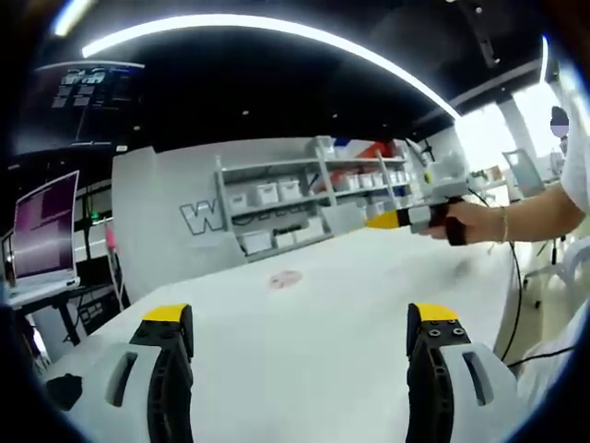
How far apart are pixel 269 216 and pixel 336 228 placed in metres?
1.730

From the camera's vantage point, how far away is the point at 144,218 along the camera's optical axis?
2096 millimetres

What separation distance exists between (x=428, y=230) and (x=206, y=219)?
2.826m

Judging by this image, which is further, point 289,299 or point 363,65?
point 363,65

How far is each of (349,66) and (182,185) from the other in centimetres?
299.8

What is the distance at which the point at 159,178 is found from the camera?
7.662 feet

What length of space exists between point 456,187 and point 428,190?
53 millimetres

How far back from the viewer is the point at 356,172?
3.905 metres

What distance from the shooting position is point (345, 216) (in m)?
1.694

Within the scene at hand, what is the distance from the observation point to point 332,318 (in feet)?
0.787

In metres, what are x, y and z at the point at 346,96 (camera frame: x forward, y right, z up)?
(2.705, 0.808, 2.075)

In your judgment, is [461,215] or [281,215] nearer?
[461,215]

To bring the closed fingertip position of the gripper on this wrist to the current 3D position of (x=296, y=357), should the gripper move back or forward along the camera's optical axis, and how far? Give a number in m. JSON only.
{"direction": "forward", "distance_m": 0.043}

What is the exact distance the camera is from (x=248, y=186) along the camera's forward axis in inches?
114.03

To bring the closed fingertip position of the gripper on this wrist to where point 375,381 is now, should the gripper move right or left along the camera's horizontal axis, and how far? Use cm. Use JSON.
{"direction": "right", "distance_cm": 6.2}

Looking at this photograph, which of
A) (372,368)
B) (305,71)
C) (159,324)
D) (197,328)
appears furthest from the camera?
(305,71)

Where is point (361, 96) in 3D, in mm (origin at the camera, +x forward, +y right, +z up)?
(2749, 1109, 2154)

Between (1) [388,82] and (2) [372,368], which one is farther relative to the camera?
(1) [388,82]

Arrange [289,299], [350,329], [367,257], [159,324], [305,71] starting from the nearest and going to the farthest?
1. [159,324]
2. [350,329]
3. [289,299]
4. [367,257]
5. [305,71]

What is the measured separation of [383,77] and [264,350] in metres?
3.552

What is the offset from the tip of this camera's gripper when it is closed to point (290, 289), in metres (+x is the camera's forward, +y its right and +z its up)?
(0.312, -0.013, -0.106)

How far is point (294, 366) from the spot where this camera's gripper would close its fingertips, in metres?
0.094

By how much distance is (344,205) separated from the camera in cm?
175.7

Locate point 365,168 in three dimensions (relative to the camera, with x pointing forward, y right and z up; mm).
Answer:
(3915, 1456, 1136)

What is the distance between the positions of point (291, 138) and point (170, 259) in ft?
9.797

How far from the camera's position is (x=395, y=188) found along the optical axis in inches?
152.98

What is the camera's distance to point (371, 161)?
3.608 metres
